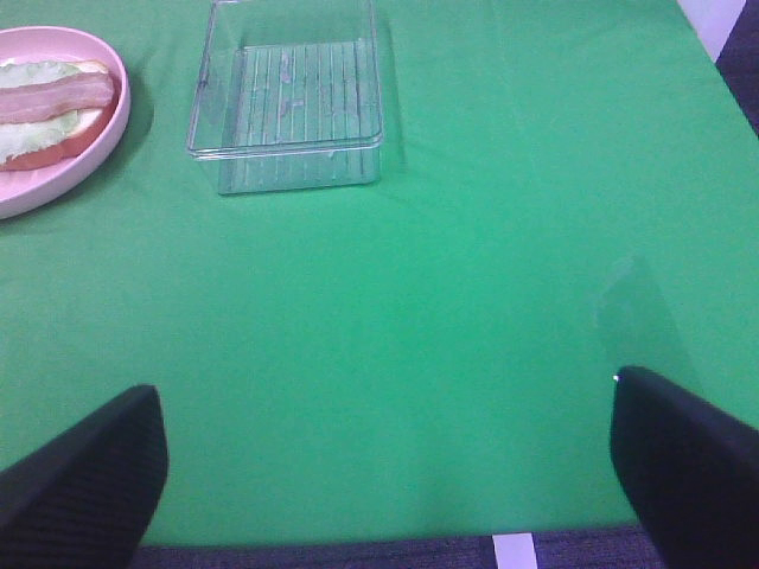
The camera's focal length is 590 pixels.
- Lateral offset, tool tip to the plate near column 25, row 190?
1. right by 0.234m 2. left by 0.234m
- 2.
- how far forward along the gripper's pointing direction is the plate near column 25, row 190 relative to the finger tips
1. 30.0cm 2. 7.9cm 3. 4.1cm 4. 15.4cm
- 1.
